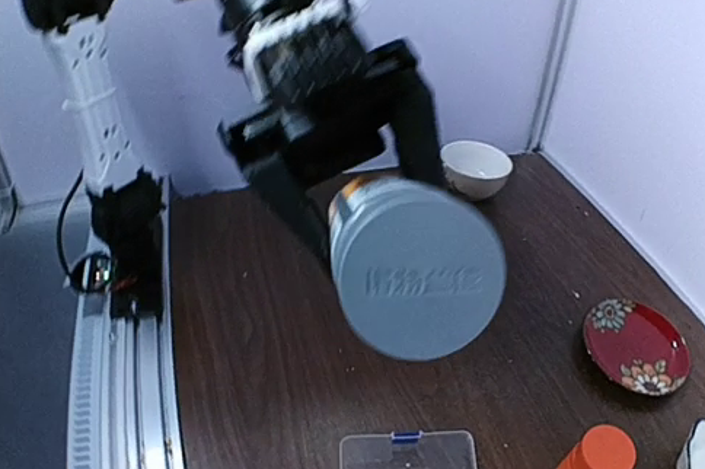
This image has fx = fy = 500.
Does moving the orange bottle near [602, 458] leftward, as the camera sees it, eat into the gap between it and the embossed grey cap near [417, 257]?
Yes
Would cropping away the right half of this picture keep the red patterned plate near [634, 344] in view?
No
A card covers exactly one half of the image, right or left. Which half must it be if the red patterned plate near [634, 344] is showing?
Left
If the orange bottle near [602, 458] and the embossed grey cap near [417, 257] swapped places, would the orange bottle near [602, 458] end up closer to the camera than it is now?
Yes
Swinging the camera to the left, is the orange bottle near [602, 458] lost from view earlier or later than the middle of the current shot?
Earlier
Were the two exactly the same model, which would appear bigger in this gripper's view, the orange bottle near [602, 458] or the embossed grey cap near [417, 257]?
The embossed grey cap
